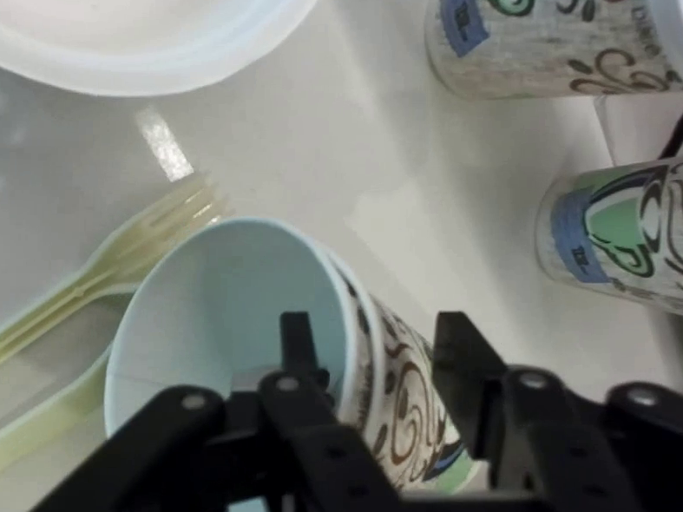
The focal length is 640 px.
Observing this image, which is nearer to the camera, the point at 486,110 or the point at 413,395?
the point at 413,395

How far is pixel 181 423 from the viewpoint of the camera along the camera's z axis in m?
0.108

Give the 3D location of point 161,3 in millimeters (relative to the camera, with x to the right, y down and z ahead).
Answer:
(-64, -90, 221)

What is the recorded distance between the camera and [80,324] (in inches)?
8.45

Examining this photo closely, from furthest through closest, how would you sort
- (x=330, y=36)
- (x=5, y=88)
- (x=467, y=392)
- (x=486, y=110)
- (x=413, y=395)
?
(x=486, y=110)
(x=330, y=36)
(x=5, y=88)
(x=413, y=395)
(x=467, y=392)

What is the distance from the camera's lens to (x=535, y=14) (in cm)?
24.6

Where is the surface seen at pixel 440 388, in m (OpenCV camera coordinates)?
(0.026, 0.035, 0.173)

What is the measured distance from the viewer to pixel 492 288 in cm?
33.4

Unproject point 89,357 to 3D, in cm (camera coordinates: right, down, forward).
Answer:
(-9.0, 3.6, 21.8)

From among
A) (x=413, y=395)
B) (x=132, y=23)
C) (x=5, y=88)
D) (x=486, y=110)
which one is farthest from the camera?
(x=486, y=110)

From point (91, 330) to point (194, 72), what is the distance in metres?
0.099

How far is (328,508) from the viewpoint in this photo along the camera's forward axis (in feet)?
0.275

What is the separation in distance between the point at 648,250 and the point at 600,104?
0.107 metres

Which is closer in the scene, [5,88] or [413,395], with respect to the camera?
[413,395]

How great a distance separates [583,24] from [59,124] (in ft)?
0.595

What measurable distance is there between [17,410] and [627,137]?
34.4 centimetres

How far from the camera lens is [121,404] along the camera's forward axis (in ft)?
0.663

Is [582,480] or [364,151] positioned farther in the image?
[364,151]

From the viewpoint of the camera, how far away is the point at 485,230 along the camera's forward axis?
32.8cm

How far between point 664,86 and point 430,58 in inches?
3.92

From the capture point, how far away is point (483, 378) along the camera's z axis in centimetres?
13.9

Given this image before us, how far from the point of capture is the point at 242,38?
0.190 m

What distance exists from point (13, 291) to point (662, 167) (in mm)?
277
